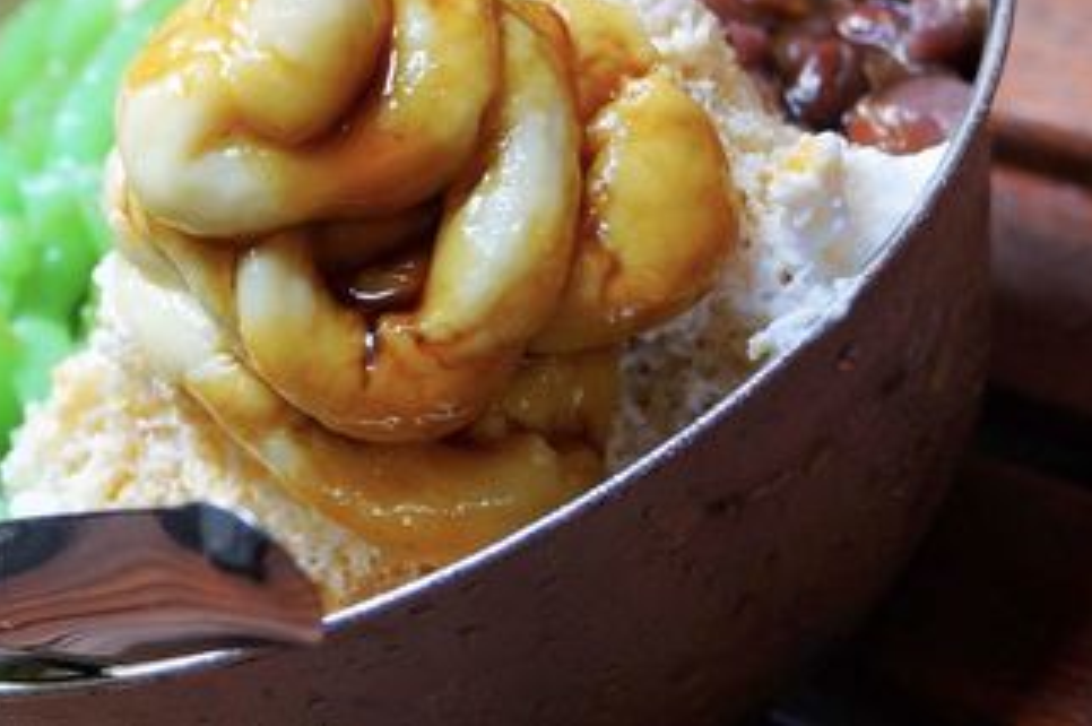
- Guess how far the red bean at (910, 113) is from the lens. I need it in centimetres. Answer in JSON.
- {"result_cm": 34.0}
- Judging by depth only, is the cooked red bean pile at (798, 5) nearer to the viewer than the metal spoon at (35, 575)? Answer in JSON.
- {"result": false}
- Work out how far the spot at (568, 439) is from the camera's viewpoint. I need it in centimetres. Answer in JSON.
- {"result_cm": 30.6}
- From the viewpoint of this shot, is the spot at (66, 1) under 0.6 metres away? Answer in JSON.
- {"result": true}
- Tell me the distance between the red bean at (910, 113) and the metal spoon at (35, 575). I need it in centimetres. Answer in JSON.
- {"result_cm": 10.2}
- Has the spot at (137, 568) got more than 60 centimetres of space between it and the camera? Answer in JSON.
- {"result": false}
